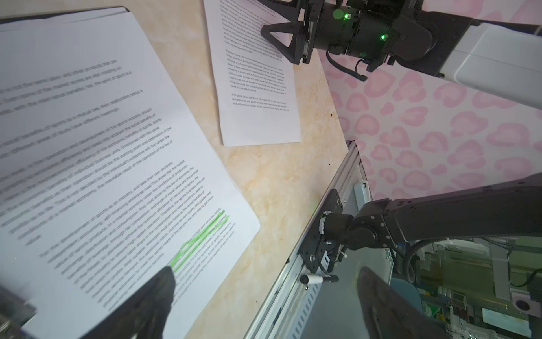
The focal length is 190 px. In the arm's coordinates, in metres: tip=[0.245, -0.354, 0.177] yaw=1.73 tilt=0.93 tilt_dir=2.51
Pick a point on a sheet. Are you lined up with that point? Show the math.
Sheet: pixel (121, 199)
Spot straight below the gripper: (159, 233)
Error right in the image ≈ -0.038 m
Error up in the image ≈ 0.036 m
Image right, in the arm's axes = (cos(yaw), sin(yaw)) = (cos(1.73), sin(1.73)) = (-0.159, 0.987)
Image up, in the arm's axes = (-sin(yaw), cos(yaw)) = (-0.987, -0.159)
Move = error right · image right + error up · image up = -0.038 · (-0.159, 0.987) + 0.036 · (-0.987, -0.159) = (-0.029, -0.043) m
Target = tip + move = (0.245, -0.354) + (-0.029, -0.043) = (0.216, -0.397) m
Distance to move = √((-0.029)² + (-0.043)²) = 0.052 m
Lined up (within 0.02 m)? 0.052 ≥ 0.02, so no
